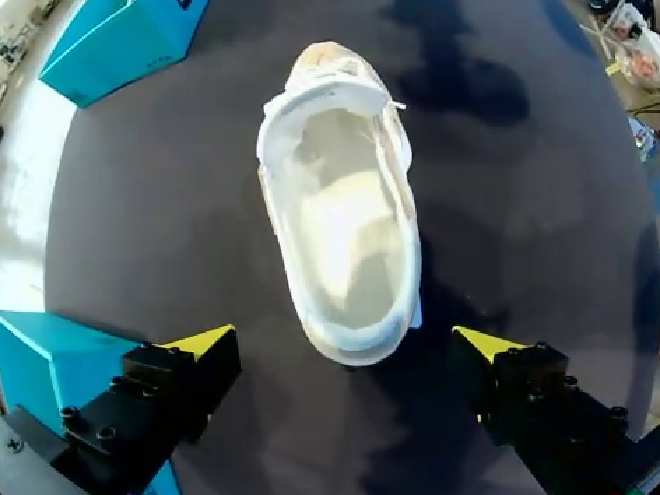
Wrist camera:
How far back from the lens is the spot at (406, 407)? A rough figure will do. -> Approximately 0.24 m
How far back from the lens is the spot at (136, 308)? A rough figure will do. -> Approximately 0.30 m
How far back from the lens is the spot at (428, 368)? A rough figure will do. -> Approximately 0.24 m
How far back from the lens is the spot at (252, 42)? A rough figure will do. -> Approximately 0.33 m
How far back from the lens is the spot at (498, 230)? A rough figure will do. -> Approximately 0.24 m
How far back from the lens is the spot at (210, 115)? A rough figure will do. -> Approximately 0.32 m
